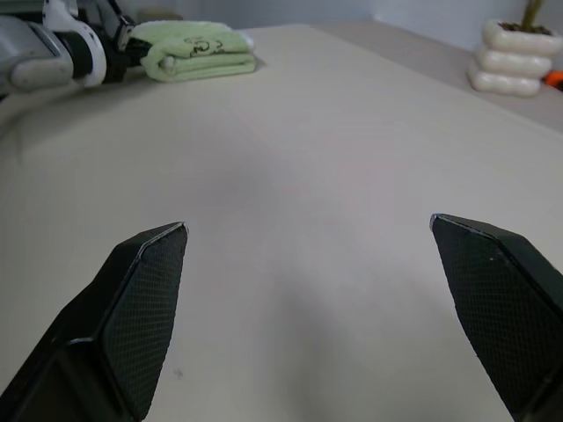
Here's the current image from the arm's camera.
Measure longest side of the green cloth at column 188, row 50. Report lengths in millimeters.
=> about 140 millimeters
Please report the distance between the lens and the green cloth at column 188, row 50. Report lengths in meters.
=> about 0.445 meters
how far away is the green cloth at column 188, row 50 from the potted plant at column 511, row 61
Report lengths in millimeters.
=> about 426 millimeters
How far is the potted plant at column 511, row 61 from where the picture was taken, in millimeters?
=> about 458 millimeters
